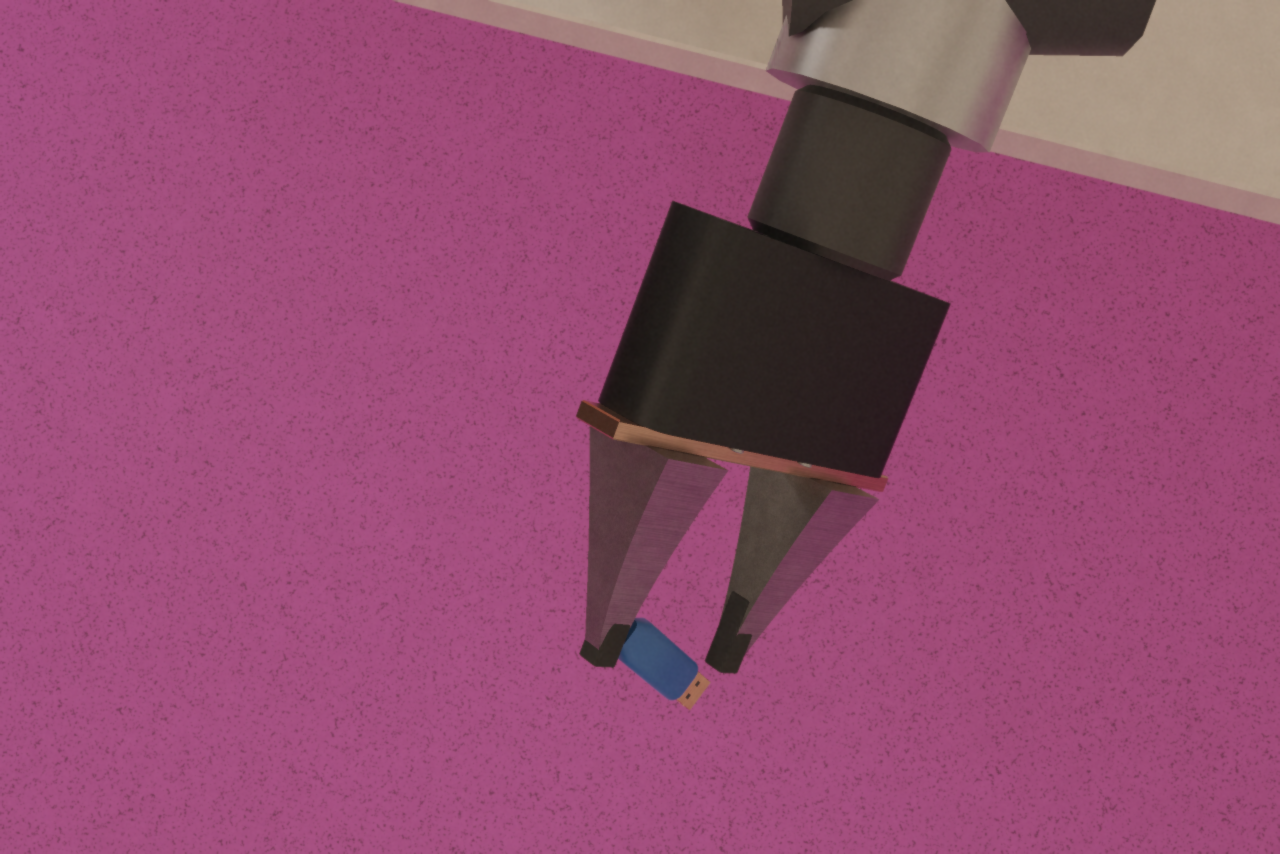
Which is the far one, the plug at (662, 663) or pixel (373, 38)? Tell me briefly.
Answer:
Measured from the camera, the farther of the plug at (662, 663) and pixel (373, 38) is pixel (373, 38).
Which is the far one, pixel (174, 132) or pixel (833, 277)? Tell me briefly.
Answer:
Measured from the camera, the farther of pixel (174, 132) and pixel (833, 277) is pixel (174, 132).
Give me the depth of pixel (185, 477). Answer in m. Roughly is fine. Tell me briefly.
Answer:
The camera is separated from pixel (185, 477) by 1.6 m.
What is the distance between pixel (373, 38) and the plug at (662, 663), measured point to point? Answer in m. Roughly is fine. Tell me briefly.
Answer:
The vector from pixel (373, 38) to the plug at (662, 663) has a length of 1.3 m.
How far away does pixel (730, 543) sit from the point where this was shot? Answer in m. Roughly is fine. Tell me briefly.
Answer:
The z-distance from the camera to pixel (730, 543) is 1.5 m.
